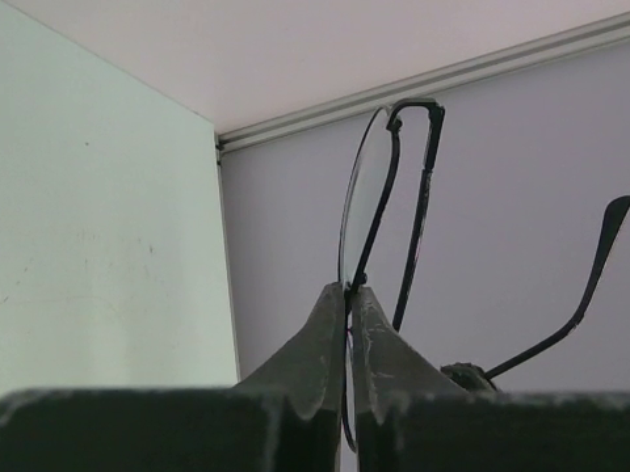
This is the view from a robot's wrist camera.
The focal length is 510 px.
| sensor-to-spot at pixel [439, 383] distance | 3 in. |
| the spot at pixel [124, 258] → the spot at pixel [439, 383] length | 23 in. |
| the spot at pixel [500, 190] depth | 29 in. |
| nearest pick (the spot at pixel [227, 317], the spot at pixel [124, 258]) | The spot at pixel [124, 258]. |
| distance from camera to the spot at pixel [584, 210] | 27 in. |
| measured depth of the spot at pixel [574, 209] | 28 in. |
